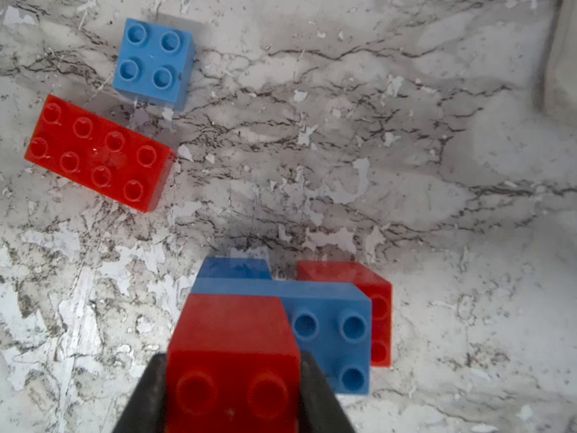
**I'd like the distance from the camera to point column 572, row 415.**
Approx. 0.210 m.

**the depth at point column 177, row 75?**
Approx. 0.146 m.

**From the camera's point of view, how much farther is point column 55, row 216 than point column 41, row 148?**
Approx. 0.023 m.

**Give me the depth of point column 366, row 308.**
Approx. 0.128 m.

